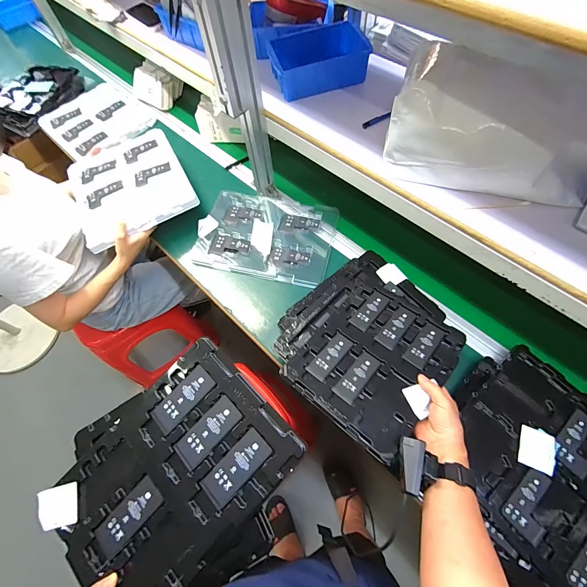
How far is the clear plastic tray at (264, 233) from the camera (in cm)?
76.8
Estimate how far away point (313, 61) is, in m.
0.620
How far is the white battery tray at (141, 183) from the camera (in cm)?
78.9
